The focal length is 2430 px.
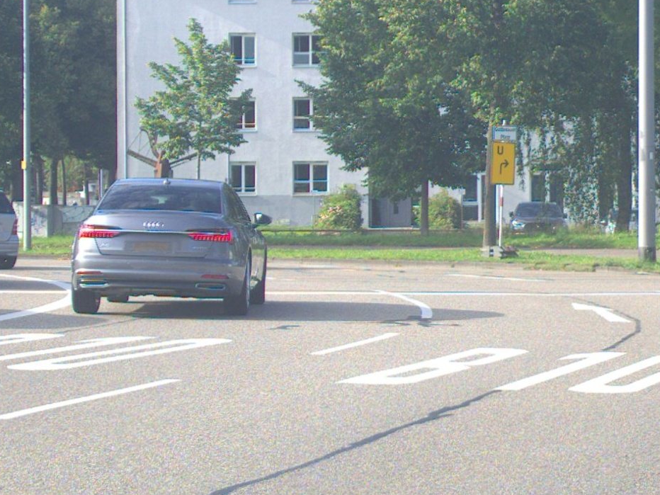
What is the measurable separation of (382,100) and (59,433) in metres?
53.6

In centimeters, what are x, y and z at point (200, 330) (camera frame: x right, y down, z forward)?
(-125, 80, 2350)

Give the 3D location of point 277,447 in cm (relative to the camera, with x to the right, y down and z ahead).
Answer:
(-29, 111, 1357)

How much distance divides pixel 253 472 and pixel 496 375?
6330mm

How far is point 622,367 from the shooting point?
763 inches

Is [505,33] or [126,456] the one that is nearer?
[126,456]

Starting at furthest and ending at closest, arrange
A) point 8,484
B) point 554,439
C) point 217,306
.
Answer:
point 217,306, point 554,439, point 8,484

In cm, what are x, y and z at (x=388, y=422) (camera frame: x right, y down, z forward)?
(36, 107, 1496)

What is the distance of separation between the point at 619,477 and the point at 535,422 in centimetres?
278

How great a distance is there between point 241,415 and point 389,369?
3808mm

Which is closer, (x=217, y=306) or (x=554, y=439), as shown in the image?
(x=554, y=439)

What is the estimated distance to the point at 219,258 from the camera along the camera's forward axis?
81.2ft

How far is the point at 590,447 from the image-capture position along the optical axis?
13.7 meters

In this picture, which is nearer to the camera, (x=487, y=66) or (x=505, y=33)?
(x=505, y=33)

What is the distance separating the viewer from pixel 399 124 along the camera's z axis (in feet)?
218

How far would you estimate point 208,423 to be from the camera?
579 inches

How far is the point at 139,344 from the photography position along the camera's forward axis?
21.3 metres

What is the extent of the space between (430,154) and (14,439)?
2082 inches

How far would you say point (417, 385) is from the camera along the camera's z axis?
684 inches

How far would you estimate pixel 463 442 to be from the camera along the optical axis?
13878 millimetres

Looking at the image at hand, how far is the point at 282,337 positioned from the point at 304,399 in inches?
250

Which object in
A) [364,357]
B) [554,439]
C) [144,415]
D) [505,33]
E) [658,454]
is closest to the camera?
[658,454]

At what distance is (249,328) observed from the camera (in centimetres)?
2397
